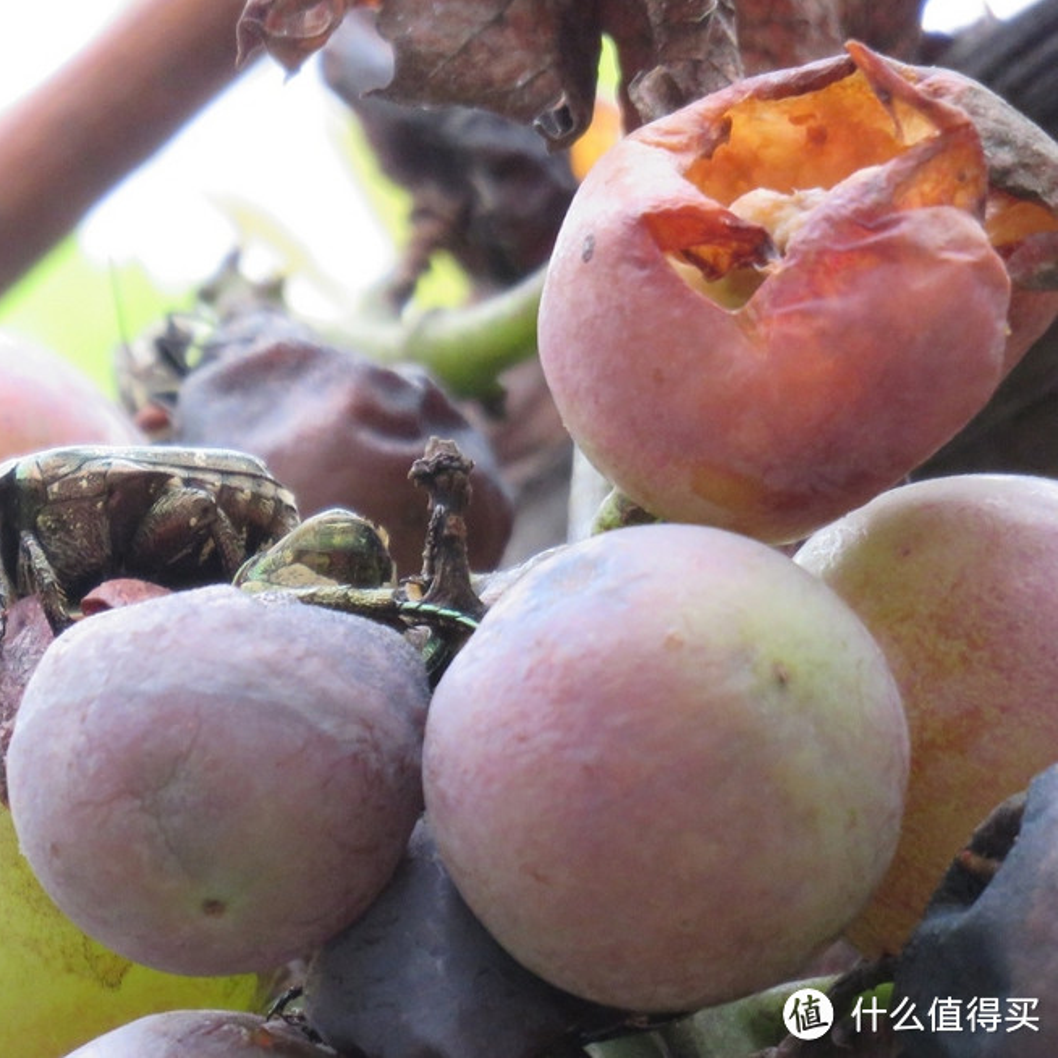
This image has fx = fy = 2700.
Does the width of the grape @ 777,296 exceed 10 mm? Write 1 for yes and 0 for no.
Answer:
1
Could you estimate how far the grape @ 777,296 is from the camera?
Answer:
~12.1 cm
